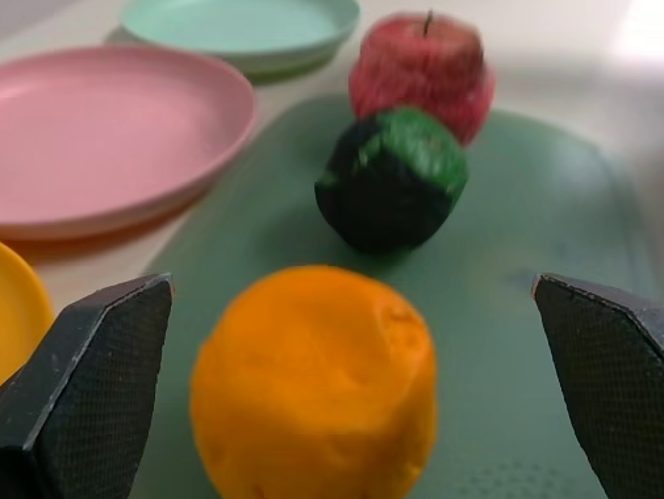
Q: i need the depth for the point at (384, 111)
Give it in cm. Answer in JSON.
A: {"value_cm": 21.0}
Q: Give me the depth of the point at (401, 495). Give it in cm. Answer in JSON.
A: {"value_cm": 12.8}
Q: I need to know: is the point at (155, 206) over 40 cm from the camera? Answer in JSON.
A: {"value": false}
